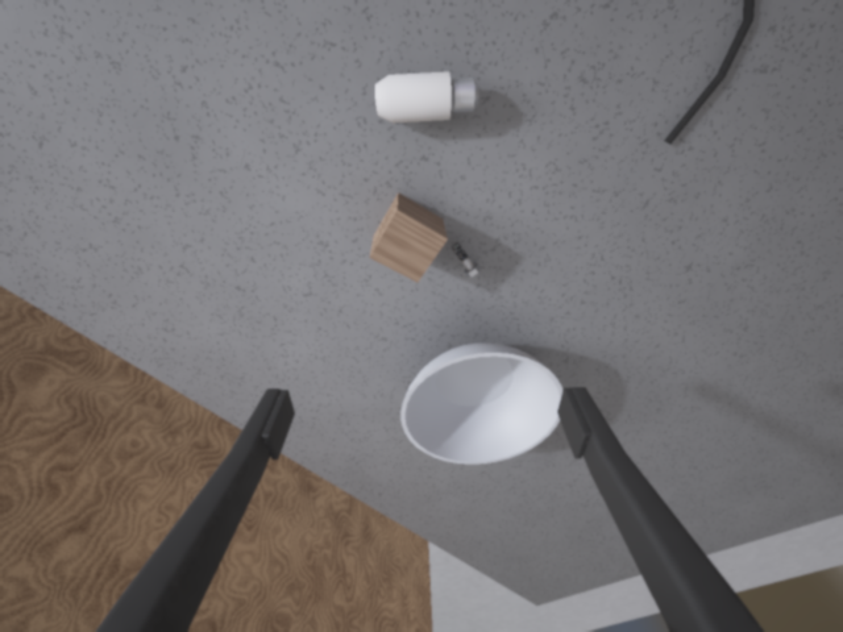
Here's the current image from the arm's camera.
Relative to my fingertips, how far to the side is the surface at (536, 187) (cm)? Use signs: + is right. 6.8
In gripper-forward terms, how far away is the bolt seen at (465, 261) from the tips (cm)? 14.0
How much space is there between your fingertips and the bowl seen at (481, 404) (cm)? 22.1
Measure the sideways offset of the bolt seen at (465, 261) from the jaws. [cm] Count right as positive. 2.7
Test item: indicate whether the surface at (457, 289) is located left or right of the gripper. right
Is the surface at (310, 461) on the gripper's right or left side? left
